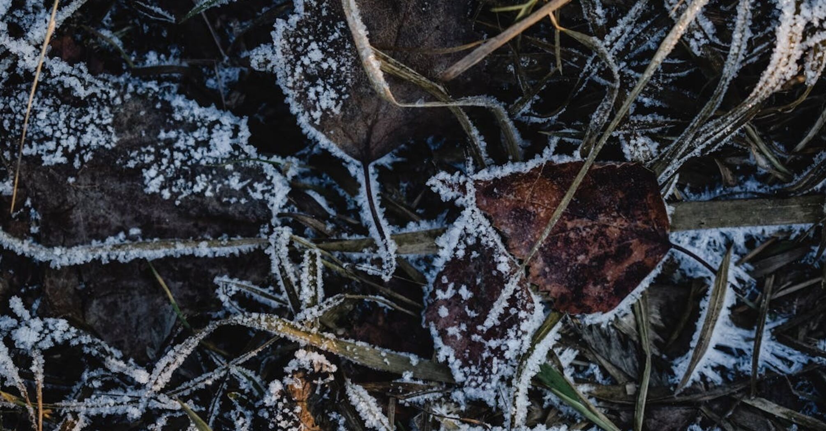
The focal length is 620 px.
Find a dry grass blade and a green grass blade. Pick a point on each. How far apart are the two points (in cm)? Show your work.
Dry grass blade: pixel (349, 348), depth: about 15.9 cm
Green grass blade: pixel (709, 318), depth: about 16.4 cm
Offset in the image plane: about 9.4 cm
Depth offset = 16.4 - 15.9 = 0.5 cm
Total distance = sqrt(offset in the image plane^2 + depth offset^2) = sqrt(9.4^2 + 0.5^2) = 9.4 cm
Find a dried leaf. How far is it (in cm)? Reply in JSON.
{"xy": [583, 231], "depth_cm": 15.0}
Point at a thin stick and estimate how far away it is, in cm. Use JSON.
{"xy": [760, 333], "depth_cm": 16.4}
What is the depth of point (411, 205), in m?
0.17
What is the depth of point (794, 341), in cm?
16.5
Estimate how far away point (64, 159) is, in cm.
15.7
